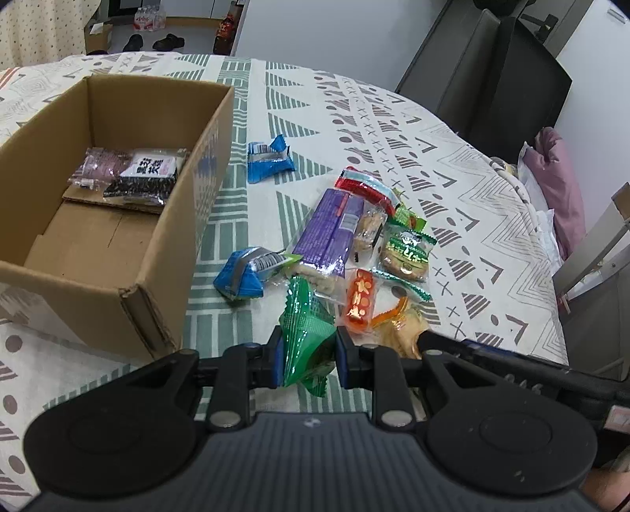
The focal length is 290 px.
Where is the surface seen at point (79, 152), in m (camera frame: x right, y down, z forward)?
(-0.222, -0.106, 0.200)

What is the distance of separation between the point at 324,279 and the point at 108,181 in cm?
20.0

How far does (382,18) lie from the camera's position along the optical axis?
1.055 metres

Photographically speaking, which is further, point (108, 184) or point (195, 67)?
point (195, 67)

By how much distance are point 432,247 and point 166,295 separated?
26.6cm

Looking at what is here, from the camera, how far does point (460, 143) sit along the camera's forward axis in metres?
0.465

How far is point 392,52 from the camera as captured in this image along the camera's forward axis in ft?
4.059

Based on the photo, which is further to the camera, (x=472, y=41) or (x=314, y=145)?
(x=472, y=41)

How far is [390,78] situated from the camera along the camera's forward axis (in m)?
1.380

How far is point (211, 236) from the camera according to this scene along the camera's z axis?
23.3 cm

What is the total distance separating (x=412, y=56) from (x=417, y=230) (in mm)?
1517

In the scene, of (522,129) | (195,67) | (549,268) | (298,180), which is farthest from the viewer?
(522,129)

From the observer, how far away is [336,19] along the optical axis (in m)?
1.064

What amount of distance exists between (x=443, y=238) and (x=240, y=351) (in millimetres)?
306

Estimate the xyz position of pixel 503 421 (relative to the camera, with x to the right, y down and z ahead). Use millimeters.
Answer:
(45, 37, 50)

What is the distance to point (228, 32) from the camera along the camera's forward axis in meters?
1.311

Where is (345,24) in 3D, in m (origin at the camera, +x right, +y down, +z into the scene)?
(0.174, -1.182, 1.087)

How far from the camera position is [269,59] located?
1.233m

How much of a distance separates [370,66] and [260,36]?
605mm

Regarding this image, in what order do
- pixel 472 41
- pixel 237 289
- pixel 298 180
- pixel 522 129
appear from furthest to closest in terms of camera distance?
pixel 522 129
pixel 472 41
pixel 298 180
pixel 237 289

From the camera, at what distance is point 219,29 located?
1.310 m

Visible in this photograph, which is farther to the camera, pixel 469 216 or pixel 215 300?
pixel 469 216

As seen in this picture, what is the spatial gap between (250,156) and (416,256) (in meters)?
0.191
